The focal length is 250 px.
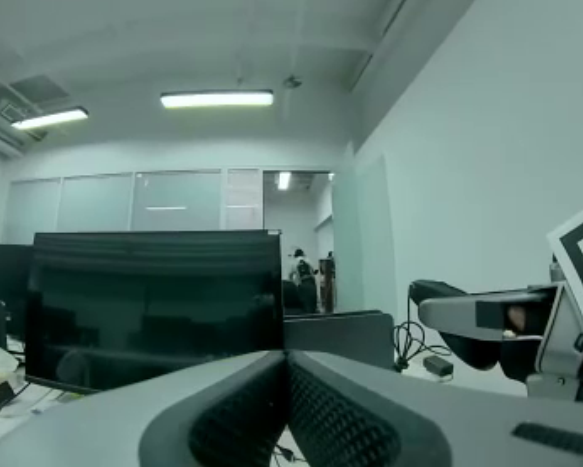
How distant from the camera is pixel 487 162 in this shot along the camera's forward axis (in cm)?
133.2

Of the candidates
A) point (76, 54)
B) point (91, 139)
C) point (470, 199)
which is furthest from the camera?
point (91, 139)

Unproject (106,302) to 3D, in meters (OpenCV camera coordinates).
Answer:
(-0.427, 0.162, 0.505)

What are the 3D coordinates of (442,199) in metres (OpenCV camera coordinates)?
(1.154, -0.256, 1.784)

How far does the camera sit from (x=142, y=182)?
10.875ft

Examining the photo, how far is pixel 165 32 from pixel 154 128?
1433 millimetres

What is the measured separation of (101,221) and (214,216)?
1739 mm

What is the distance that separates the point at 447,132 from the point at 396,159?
0.733 meters

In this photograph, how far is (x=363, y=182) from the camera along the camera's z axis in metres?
2.957

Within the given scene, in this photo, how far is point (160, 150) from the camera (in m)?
3.402

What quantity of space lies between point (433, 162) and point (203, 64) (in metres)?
3.266

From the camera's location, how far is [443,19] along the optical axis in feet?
5.803

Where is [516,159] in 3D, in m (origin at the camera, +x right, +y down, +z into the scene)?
(1.249, -0.407, 1.121)

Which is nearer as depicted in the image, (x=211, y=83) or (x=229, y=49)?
(x=229, y=49)

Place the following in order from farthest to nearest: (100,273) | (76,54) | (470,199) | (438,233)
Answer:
(76,54), (438,233), (470,199), (100,273)

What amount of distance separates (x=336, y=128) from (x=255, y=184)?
158.0 centimetres

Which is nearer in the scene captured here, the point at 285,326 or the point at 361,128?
the point at 285,326

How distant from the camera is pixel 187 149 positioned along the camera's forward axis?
11.339ft

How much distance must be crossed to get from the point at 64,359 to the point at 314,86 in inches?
175.11

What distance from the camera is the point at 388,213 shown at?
2.598m

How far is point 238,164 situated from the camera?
3.514m

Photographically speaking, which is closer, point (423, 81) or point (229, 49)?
point (423, 81)

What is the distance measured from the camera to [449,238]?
1.721m
